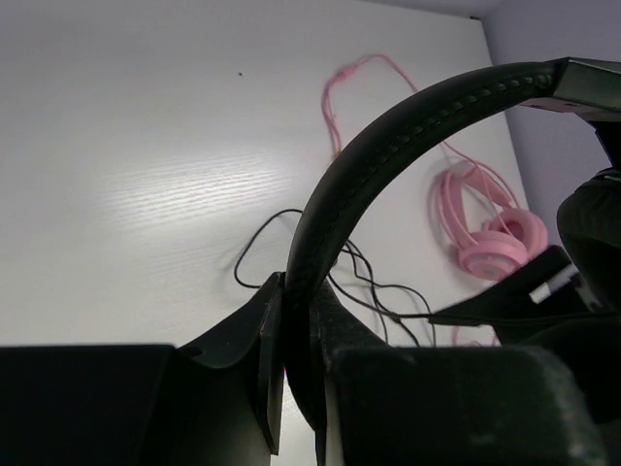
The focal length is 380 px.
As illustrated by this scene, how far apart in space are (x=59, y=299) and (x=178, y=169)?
17.7cm

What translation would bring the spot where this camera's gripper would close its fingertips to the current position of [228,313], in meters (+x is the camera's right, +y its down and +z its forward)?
(-0.092, 0.070, 0.290)

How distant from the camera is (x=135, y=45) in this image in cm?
42.1

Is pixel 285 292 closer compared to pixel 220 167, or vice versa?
pixel 285 292

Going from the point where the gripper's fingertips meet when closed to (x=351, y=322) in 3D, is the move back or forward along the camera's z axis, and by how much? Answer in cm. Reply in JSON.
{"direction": "back", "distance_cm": 5.7}

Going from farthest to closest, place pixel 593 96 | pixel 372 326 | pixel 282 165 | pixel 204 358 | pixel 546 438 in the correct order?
pixel 372 326, pixel 282 165, pixel 593 96, pixel 204 358, pixel 546 438

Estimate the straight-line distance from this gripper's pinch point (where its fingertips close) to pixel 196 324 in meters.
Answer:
0.307

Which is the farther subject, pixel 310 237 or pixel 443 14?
pixel 443 14

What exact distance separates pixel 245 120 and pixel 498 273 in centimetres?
45.8

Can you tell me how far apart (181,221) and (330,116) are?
0.267 metres

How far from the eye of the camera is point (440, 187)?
0.642m

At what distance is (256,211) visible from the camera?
0.474 m

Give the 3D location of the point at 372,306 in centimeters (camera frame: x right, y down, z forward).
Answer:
(8.5, 9.8, 54.9)

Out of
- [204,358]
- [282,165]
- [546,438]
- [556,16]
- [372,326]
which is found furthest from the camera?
[556,16]

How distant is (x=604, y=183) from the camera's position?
12.8 centimetres

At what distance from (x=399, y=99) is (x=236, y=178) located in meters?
0.334

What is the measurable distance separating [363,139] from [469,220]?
0.643m

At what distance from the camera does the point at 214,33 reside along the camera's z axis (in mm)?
474

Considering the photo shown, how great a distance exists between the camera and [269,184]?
488 millimetres

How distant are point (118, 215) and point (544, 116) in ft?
2.591

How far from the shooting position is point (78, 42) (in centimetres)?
39.1

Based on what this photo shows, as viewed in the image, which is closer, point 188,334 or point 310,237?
point 310,237

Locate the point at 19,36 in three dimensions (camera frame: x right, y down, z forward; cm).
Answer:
(-28.5, -19.6, 36.6)

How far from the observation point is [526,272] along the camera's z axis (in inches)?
12.51

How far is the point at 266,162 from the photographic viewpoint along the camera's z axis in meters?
0.490

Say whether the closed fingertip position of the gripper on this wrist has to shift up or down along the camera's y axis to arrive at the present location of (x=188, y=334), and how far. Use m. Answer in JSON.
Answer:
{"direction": "down", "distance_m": 0.089}

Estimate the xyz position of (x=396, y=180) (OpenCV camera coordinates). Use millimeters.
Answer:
(133, -93, 608)
